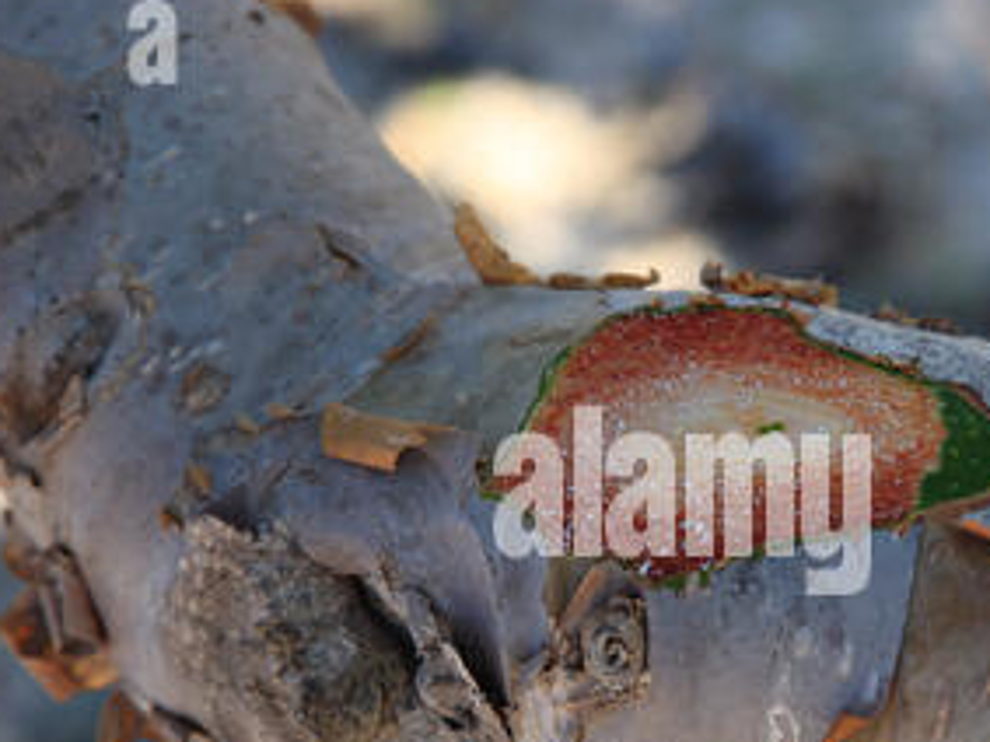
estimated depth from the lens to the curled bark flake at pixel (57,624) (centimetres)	25.2
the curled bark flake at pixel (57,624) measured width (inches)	0.5
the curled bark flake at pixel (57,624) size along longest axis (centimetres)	2.0
